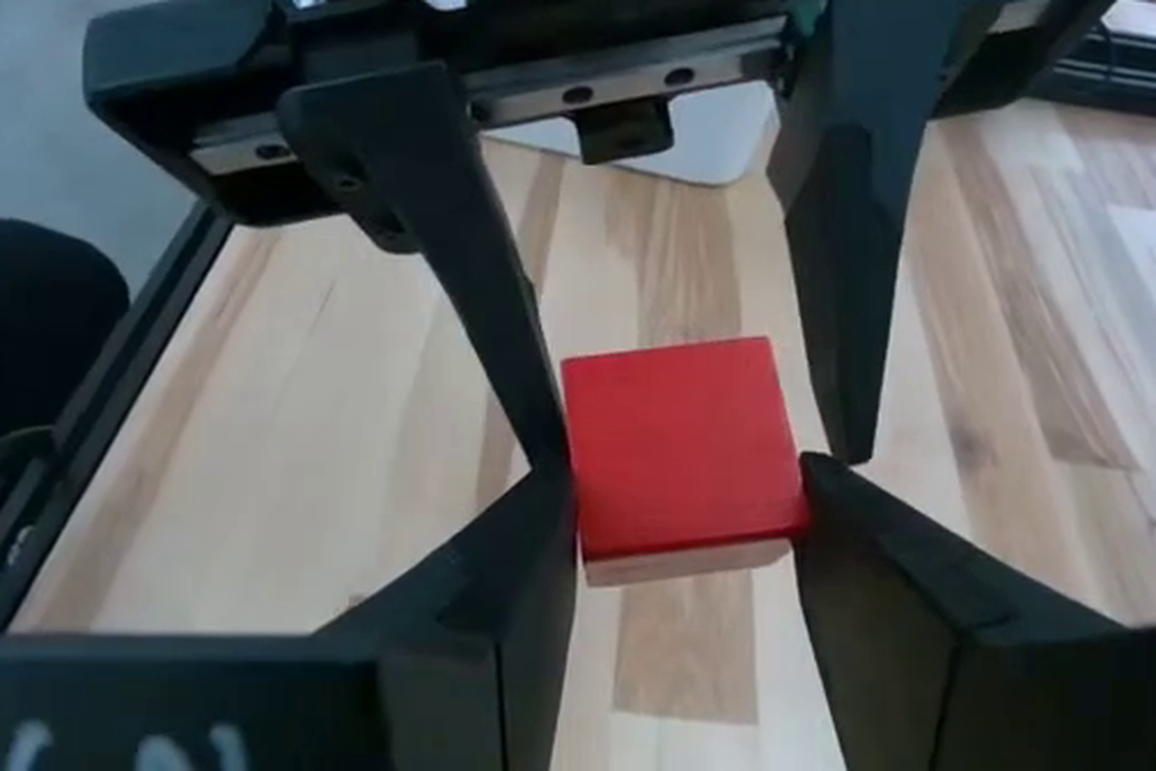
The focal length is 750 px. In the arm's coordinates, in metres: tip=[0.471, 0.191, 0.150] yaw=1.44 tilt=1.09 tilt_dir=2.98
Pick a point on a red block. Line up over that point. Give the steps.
Red block: pixel (691, 499)
Where the gripper would land: (678, 490)
Offset right in the image ~ 0.001 m
Offset up in the image ~ -0.006 m
Image right, in the arm's axes = (cos(yaw), sin(yaw)) = (cos(1.44), sin(1.44)) = (0.130, 0.991)
Image up, in the arm's axes = (-sin(yaw), cos(yaw)) = (-0.991, 0.130)
Move = offset right * image right + offset up * image up = 0.001 * (0.130, 0.991) + (-0.006) * (-0.991, 0.130) = (0.006, 0.000) m
Goal = tip + move = (0.471, 0.191) + (0.006, 0.000) = (0.477, 0.191) m
Distance to move = sqrt(0.006**2 + 0.000**2) = 0.006 m
Lined up before the move (within 0.02 m)? 0.006 < 0.02, so yes
